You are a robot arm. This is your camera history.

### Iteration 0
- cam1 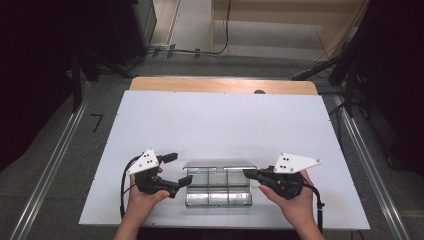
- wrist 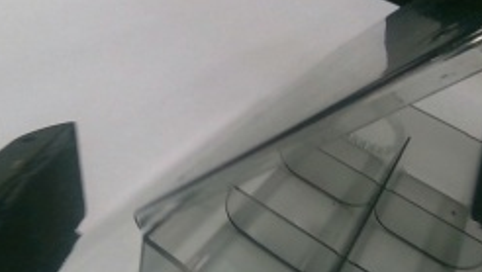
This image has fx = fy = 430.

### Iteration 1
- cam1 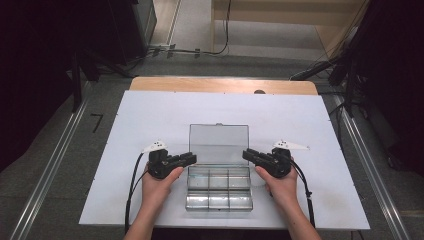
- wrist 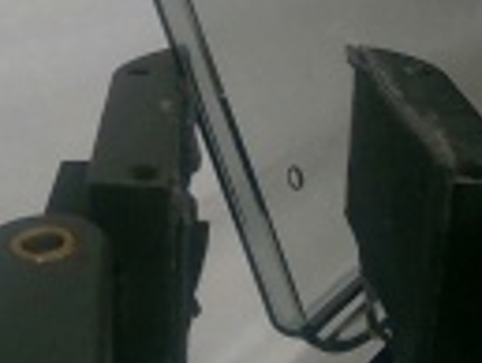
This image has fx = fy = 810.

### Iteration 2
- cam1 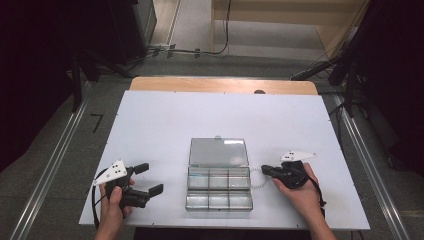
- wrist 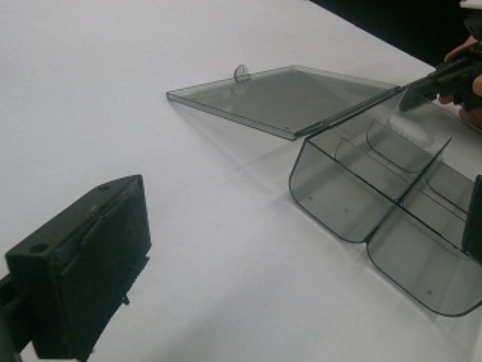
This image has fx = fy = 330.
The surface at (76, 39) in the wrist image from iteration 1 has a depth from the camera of 16.9 cm.
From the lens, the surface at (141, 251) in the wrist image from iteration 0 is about 18.5 cm away.
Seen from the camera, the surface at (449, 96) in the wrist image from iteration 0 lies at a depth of 38.2 cm.
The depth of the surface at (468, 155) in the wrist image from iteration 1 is 7.7 cm.
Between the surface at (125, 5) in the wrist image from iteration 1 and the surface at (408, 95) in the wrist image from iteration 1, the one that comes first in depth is the surface at (408, 95) in the wrist image from iteration 1.
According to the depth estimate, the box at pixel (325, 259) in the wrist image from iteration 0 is 20.9 cm from the camera.
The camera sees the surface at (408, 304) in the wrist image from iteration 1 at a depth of 8.1 cm.
